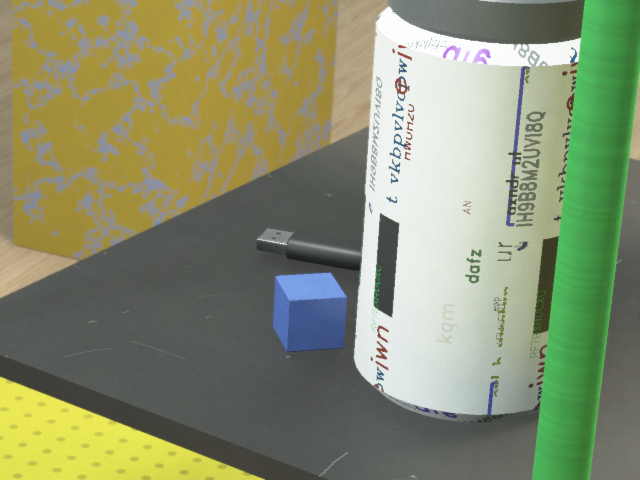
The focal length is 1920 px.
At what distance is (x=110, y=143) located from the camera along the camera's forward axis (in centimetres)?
310.2

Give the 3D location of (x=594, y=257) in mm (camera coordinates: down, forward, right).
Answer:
(4, 491, 70)

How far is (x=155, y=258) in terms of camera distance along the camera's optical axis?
71.7cm

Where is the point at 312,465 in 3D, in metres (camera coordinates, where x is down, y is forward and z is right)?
(0.068, 0.580, -0.002)

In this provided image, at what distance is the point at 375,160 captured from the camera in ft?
1.957

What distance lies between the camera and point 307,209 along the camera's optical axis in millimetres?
771

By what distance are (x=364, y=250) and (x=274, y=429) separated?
64 mm

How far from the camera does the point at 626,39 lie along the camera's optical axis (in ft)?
1.540

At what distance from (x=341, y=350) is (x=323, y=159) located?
7.32 inches

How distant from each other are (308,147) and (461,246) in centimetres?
296.9

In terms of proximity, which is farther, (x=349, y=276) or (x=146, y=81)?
(x=146, y=81)

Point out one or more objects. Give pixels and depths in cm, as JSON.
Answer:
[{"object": "USB stick", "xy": [312, 248], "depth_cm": 71.6}]

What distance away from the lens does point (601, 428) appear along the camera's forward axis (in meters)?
0.612

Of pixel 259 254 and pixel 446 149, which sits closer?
pixel 446 149

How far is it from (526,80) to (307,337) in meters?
0.135

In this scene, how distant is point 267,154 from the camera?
3368mm

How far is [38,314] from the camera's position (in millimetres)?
667
